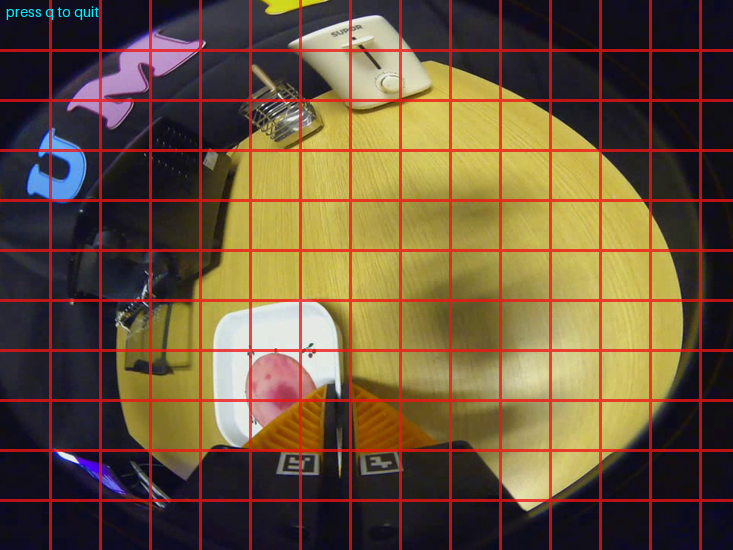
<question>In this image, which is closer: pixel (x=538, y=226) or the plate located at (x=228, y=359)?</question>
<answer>pixel (x=538, y=226)</answer>
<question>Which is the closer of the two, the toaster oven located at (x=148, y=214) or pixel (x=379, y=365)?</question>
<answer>pixel (x=379, y=365)</answer>
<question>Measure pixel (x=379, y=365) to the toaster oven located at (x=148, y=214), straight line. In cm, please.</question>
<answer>28.3 centimetres</answer>
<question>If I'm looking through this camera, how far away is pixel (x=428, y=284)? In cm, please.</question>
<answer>16.0 centimetres</answer>
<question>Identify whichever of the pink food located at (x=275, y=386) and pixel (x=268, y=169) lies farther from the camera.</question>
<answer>pixel (x=268, y=169)</answer>
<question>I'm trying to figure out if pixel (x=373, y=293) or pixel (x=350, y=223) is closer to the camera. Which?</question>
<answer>pixel (x=373, y=293)</answer>
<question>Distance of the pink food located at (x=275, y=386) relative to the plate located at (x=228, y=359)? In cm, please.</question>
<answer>6.5 centimetres</answer>
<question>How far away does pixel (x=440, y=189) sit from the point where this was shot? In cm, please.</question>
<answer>17.8 centimetres</answer>
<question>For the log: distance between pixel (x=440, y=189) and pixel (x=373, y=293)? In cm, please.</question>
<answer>10.4 centimetres</answer>
